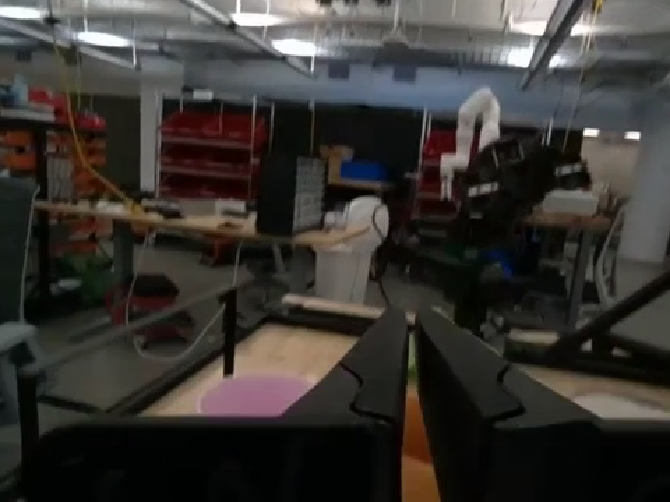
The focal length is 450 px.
From the lens, the purple mug @ (256, 395) is about 0.34 metres away.
Between the spot at pixel (351, 194) and the spot at pixel (56, 158), the greater distance from the camera belongs to the spot at pixel (351, 194).
As far as I can tell, the spot at pixel (422, 24) is 4.30 metres from the camera.
The spot at pixel (660, 85) lies at roughly 4.32 metres from the camera.
The spot at pixel (56, 73) sits 5.25 metres from the camera.
The spot at pixel (310, 117) has a depth from the camera of 4.94 metres.
The spot at pixel (660, 222) is at a depth of 4.37 metres.
